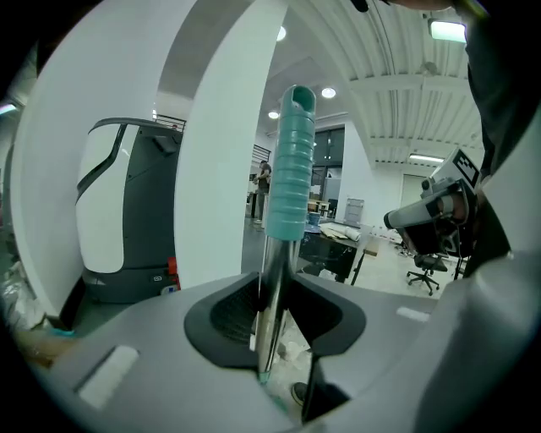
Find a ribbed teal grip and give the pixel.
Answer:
[290,169]

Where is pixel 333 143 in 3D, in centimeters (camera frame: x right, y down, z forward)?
(293.0, -334.2, 534.8)

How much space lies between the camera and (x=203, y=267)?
338 millimetres

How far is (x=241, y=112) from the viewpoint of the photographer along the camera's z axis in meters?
0.326

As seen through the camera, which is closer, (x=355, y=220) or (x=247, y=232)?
(x=247, y=232)

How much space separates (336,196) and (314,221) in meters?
5.402

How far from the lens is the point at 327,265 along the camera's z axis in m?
0.551

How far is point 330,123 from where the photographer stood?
504.3 centimetres

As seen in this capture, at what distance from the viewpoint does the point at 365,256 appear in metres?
2.441

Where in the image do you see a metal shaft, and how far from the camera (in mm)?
(272, 288), 78 mm

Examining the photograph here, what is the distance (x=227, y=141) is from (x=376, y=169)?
5.661 m

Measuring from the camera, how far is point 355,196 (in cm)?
454.6

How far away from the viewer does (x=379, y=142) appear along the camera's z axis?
2.383 m

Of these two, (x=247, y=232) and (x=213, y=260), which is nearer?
(x=213, y=260)

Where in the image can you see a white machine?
(117, 211)

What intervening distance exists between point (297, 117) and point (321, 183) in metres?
6.449

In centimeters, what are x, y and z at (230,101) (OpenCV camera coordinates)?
(-12.3, -32.5, 29.3)

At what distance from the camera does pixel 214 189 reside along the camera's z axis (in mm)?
327

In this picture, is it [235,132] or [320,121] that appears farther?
[320,121]

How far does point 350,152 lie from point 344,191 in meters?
1.701
